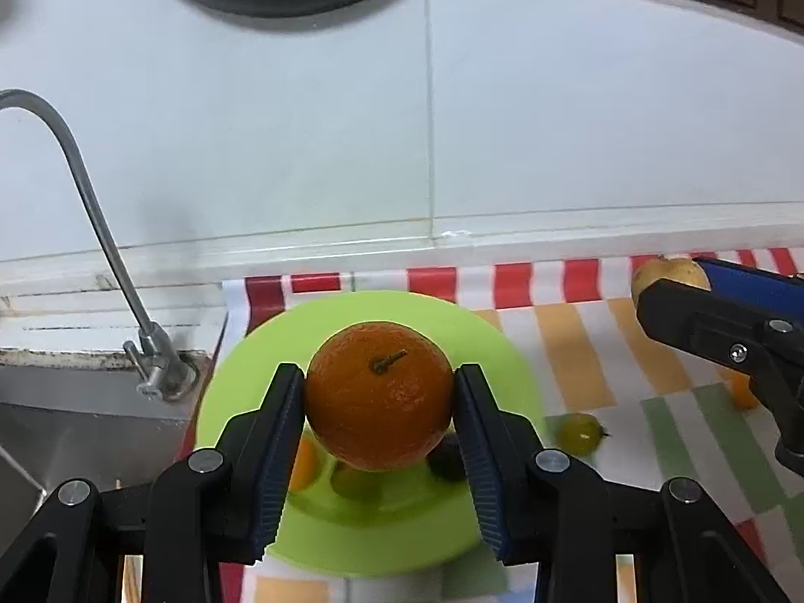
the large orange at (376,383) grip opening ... 3.5 cm
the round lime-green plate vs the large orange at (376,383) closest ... the large orange
